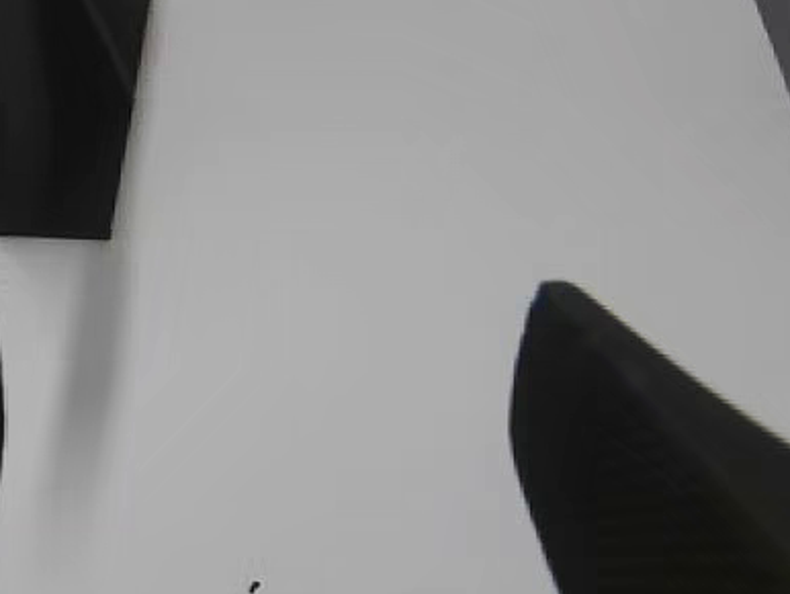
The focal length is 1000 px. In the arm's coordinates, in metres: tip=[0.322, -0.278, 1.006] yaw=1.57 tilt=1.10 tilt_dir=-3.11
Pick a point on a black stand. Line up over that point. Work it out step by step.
Black stand: at (35, 54)
Going straight down, the gripper lands: below the image
Gap right in the image ≈ -0.091 m
Gap up in the image ≈ 0.218 m
Image right, in the arm's axes = (cos(yaw), sin(yaw)) = (cos(1.57), sin(1.57)) = (0.001, 1.000)
Image up, in the arm's axes = (-sin(yaw), cos(yaw)) = (-1.000, 0.001)
Move = gap right × image right + gap up × image up = -0.091 × (0.001, 1.000) + 0.218 × (-1.000, 0.001) = (-0.218, -0.091) m
Target = tip + move = (0.322, -0.278) + (-0.218, -0.091) = (0.104, -0.369) m
Length of the move = √((-0.218)² + (-0.091)²) = 0.236 m
Lined up before moving (within 0.02 m)? 0.236 ≥ 0.02, so no
